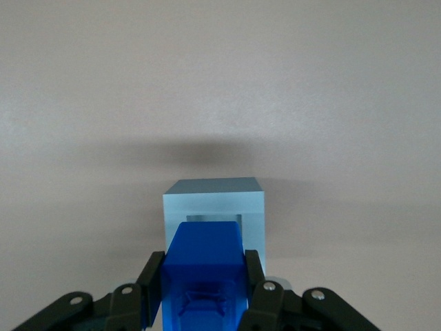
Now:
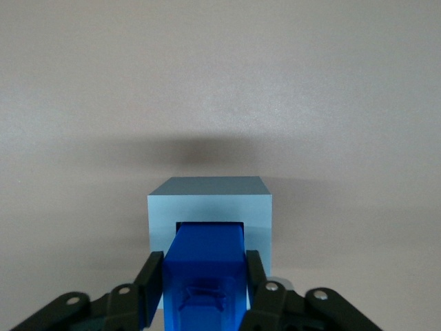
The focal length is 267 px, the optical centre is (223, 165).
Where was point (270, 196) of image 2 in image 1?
[265, 194]
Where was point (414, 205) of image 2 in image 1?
[393, 205]
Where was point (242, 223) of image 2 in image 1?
[240, 217]
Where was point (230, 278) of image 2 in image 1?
moved
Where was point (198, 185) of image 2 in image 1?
[202, 185]
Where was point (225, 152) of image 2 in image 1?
[225, 154]
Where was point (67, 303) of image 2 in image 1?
on the gripper
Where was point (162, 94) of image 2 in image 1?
[170, 101]
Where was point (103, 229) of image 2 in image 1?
[114, 223]
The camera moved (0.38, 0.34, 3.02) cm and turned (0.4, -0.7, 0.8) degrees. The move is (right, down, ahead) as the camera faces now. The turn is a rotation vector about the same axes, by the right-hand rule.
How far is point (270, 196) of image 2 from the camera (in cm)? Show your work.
Match in image 1: (265, 194)
Lens distortion: small
With the camera's turn undone = (265, 194) rotated by (-0.4, 0.7, -0.8) degrees = (269, 195)
Shift in x = 269 − 270 = -1 px, too small to triangulate
Estimated depth ≈ 19.0 cm
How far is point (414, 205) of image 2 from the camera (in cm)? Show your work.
Match in image 1: (393, 205)
Lens distortion: small
With the camera's turn undone = (393, 205) rotated by (-0.4, 0.7, -0.8) degrees = (398, 205)
Shift in x = 398 − 414 = -16 px
Pixels from centre = 398 − 223 = 175 px
Depth = (focal length × move right − pixels from centre × move ahead) ÷ shift = (267 × 0.38 − 175 × 3.02) ÷ (-16) = (101.46 − 528.5) ÷ (-16) = -427.04 ÷ (-16) = 26.7 cm
